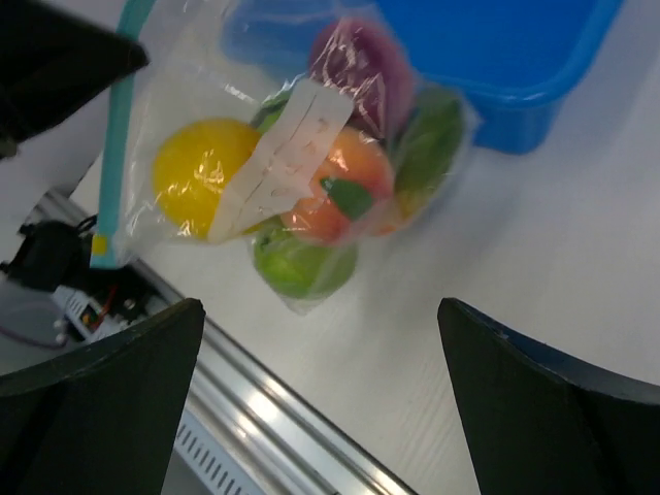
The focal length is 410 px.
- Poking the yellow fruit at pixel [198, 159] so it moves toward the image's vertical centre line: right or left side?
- left
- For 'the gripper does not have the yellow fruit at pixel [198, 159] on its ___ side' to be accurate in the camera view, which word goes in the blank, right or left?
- right
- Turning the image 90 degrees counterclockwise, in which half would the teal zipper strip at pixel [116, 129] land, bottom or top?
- bottom
